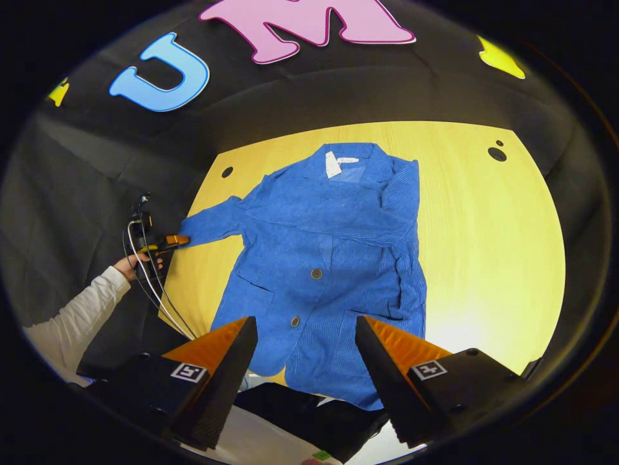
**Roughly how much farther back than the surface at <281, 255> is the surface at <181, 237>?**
116 mm

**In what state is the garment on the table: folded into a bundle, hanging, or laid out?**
Laid out mostly flat

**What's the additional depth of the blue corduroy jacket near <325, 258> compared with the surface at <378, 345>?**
303 mm

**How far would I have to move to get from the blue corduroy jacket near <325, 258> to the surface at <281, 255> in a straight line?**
103 mm

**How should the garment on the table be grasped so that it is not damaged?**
Gently, by the fabric edges

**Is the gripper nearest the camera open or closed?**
The gripper is open.

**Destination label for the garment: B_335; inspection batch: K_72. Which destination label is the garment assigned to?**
B_335

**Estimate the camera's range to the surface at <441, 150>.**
408 mm

